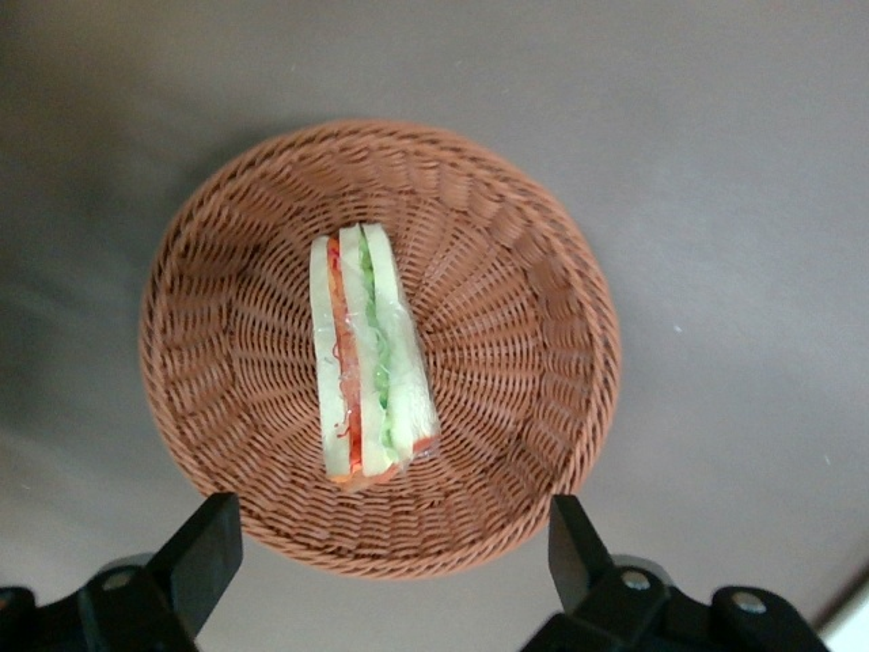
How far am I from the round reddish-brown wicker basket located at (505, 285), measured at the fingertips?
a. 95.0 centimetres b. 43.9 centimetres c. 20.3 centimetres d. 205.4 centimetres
c
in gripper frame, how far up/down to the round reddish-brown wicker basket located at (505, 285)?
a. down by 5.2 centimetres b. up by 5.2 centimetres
b
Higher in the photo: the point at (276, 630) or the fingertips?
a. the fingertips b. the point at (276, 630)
a
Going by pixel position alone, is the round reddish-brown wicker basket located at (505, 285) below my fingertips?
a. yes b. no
b
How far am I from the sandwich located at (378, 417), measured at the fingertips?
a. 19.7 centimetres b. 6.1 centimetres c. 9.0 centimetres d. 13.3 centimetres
c
